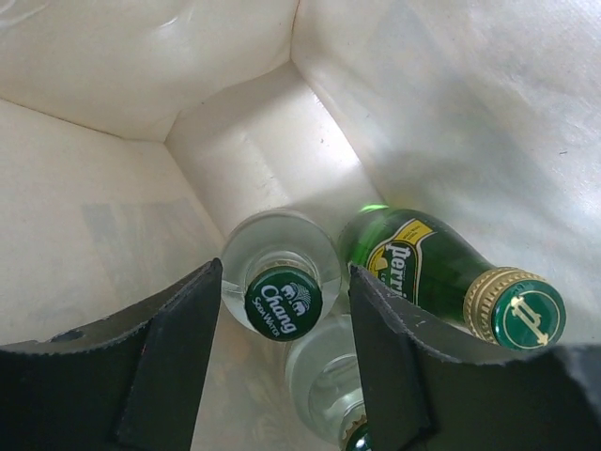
from the fingertips, is the Chang bottle @ (283, 267) under 50 millimetres away
Answer yes or no. Yes
Left or right: which way must the jaws travel to line up with the Perrier? right
